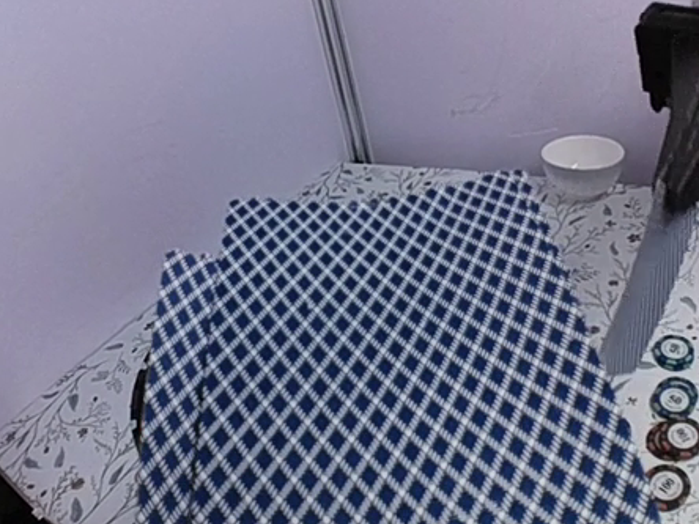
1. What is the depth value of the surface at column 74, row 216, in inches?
23.7 inches
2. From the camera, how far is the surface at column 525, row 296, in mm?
87 millimetres
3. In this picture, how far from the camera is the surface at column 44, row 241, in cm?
57.3 centimetres
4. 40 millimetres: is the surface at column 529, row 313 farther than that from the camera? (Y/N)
Y
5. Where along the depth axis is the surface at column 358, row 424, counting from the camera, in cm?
7.4 centimetres
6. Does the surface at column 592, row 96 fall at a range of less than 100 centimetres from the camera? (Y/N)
Y
